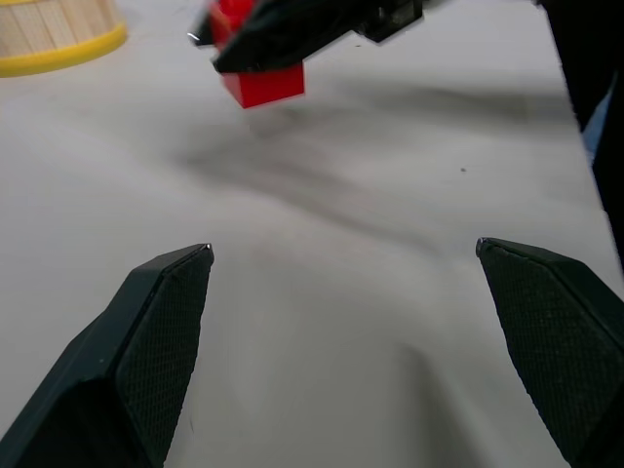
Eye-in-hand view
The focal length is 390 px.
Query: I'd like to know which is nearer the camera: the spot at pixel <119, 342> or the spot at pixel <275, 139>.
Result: spot at pixel <119, 342>
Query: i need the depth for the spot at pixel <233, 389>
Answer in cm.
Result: 11.2
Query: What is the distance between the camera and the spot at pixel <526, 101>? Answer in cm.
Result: 26.2
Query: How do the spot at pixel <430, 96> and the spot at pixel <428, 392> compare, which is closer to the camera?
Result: spot at pixel <428, 392>
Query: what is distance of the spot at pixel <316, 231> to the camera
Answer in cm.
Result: 17.0
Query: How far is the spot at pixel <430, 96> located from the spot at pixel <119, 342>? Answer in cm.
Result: 26.2
